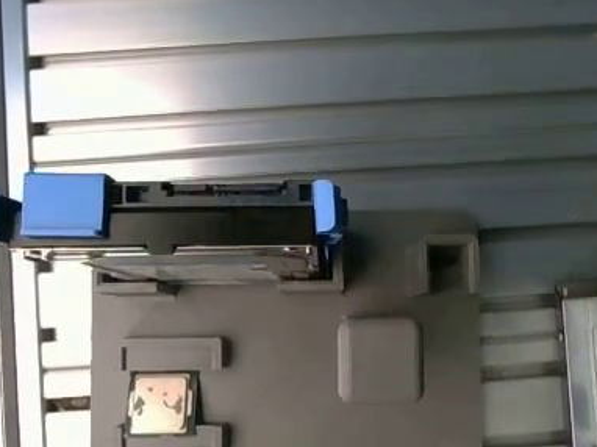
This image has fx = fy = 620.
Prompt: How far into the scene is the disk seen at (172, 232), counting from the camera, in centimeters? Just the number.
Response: 20.3

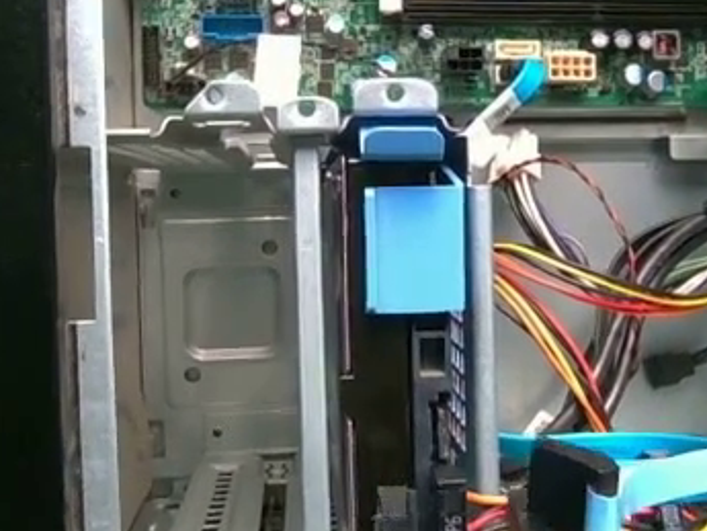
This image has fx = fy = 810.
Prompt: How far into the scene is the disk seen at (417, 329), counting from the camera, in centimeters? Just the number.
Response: 17.2

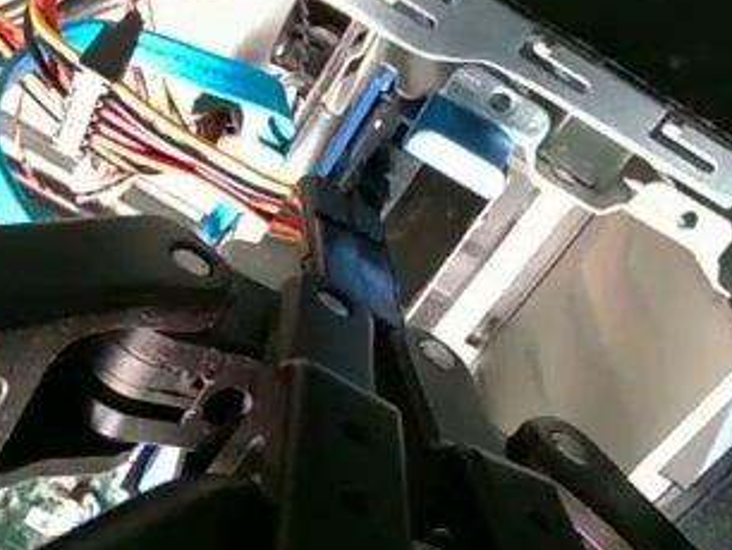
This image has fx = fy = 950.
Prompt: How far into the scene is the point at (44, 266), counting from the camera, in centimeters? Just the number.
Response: 9.7

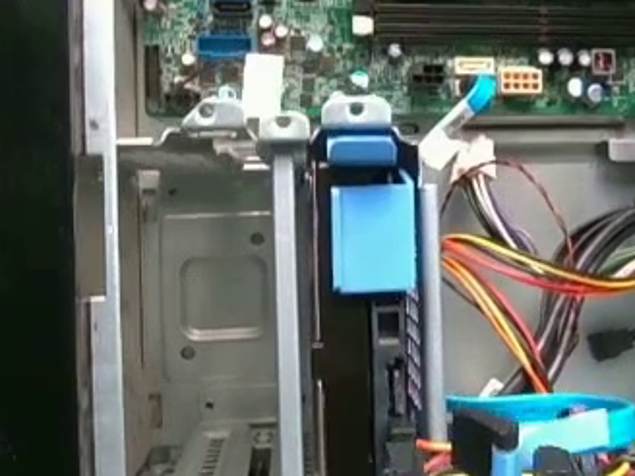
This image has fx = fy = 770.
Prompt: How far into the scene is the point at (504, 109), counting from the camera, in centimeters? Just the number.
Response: 33.1

